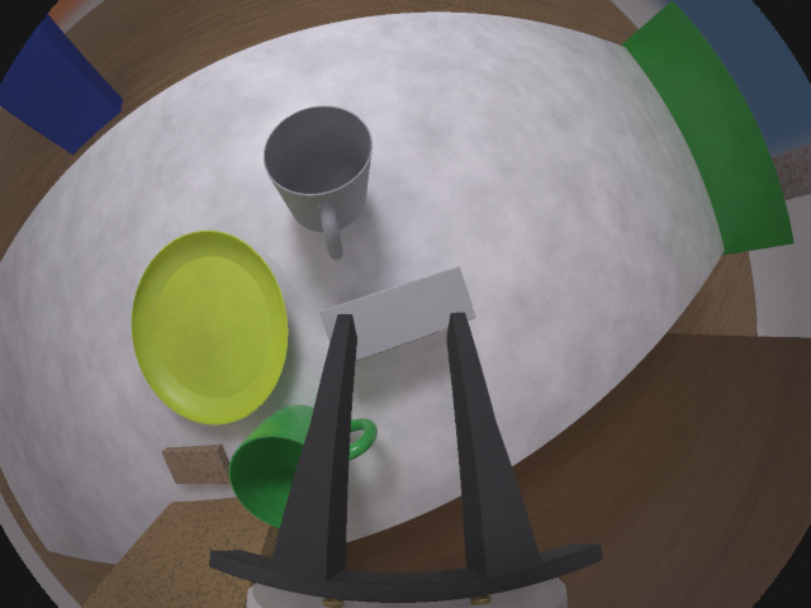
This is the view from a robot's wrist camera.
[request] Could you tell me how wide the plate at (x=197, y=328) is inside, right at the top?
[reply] 0.162m.
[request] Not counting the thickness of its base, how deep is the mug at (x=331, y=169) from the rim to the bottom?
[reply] 0.073m.
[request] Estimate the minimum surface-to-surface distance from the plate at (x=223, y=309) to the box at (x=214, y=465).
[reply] 0.030m.
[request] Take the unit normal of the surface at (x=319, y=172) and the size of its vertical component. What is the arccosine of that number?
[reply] 0 deg.
